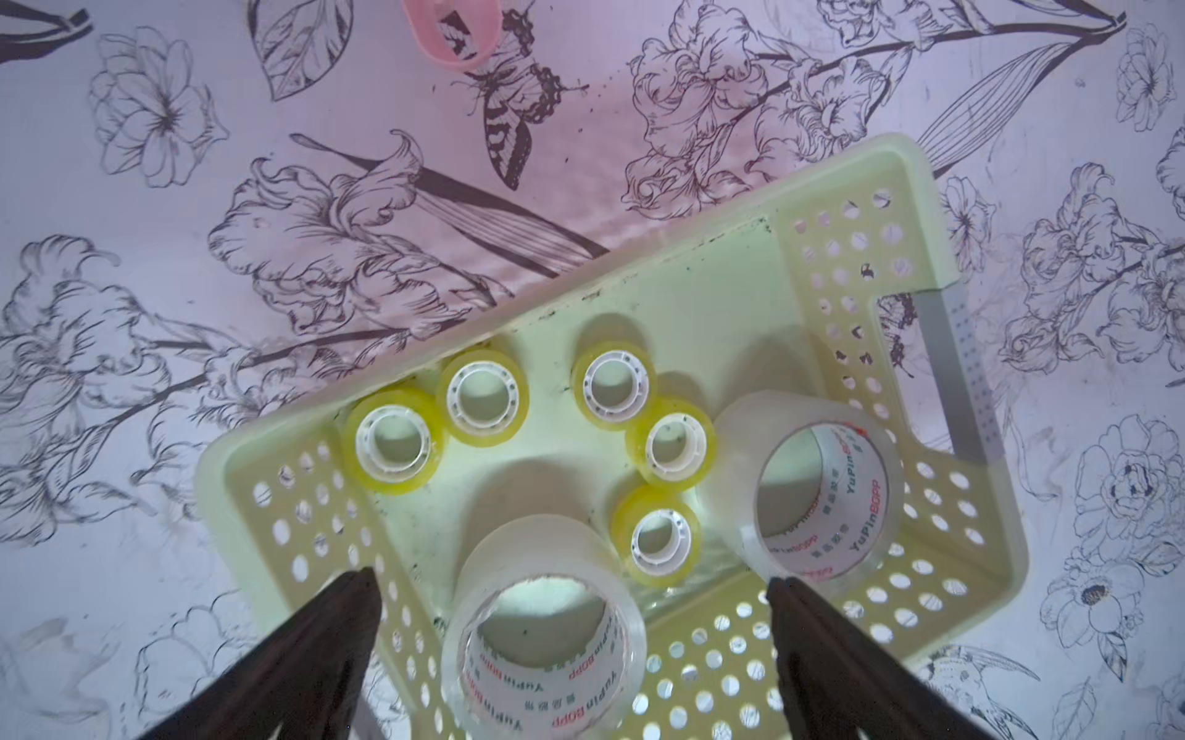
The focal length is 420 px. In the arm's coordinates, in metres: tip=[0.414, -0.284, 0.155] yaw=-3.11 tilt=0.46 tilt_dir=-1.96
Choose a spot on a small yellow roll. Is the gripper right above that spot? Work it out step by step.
Small yellow roll: at (652, 507)
Going straight down, the gripper lands at: (523, 447)
Offset right in the picture ≈ 0.069 m
Offset up in the picture ≈ -0.031 m
Picture right, in the arm's axes = (cos(yaw), sin(yaw)) = (cos(-3.11), sin(-3.11)) = (-1.000, -0.032)
Picture up, in the arm's axes = (-sin(yaw), cos(yaw)) = (0.032, -1.000)
Move = offset right · picture right + offset up · picture up = 0.069 · (-1.000, -0.032) + (-0.031) · (0.032, -1.000) = (-0.070, 0.029) m
Goal = tip + move = (0.414, -0.284) + (-0.070, 0.029) = (0.344, -0.255) m
Distance to move = √((-0.070)² + 0.029²) = 0.076 m
Lined up (within 0.02 m)? 0.076 ≥ 0.02, so no
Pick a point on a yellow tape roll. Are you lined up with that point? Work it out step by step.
Yellow tape roll: at (483, 427)
Going straight down, the gripper lands at: (523, 447)
Offset right in the picture ≈ -0.022 m
Offset up in the picture ≈ 0.014 m
Picture right, in the arm's axes = (cos(yaw), sin(yaw)) = (cos(-3.11), sin(-3.11)) = (-1.000, -0.032)
Picture up, in the arm's axes = (-sin(yaw), cos(yaw)) = (0.032, -1.000)
Move = offset right · picture right + offset up · picture up = -0.022 · (-1.000, -0.032) + 0.014 · (0.032, -1.000) = (0.022, -0.013) m
Goal = tip + move = (0.414, -0.284) + (0.022, -0.013) = (0.436, -0.297) m
Distance to move = √(0.022² + (-0.013)²) = 0.026 m
Lined up (within 0.02 m)? 0.026 ≥ 0.02, so no
